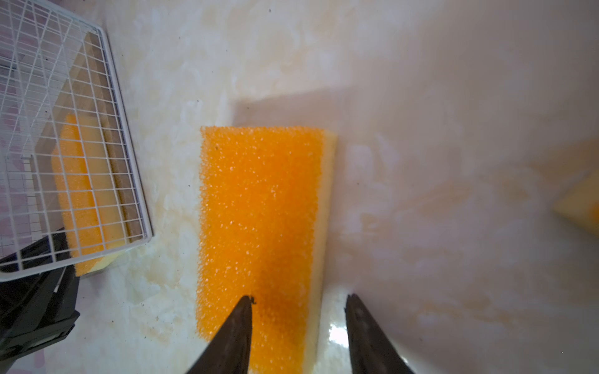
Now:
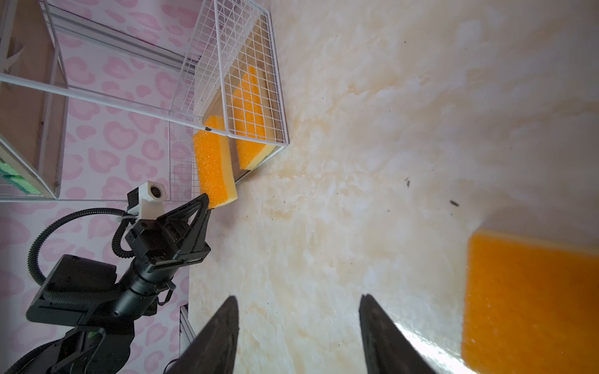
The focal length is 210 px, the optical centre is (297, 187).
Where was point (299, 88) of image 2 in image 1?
[157, 160]
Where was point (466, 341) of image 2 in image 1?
out of view
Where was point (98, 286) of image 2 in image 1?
moved
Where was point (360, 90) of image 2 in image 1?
hidden
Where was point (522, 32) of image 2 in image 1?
[417, 185]
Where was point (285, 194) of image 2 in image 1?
[157, 307]
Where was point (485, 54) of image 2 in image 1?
[378, 199]
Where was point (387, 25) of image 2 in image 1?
[258, 110]
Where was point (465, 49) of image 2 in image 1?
[354, 182]
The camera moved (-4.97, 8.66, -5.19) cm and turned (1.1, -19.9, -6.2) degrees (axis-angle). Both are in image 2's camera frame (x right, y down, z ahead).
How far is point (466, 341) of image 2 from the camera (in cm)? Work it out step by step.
Same point in image 1: out of view, so can't triangulate
Depth by eye ≈ 11.6 cm
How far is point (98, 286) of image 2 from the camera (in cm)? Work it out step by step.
Same point in image 1: it moved, so can't triangulate
Depth by eye ≈ 27.4 cm
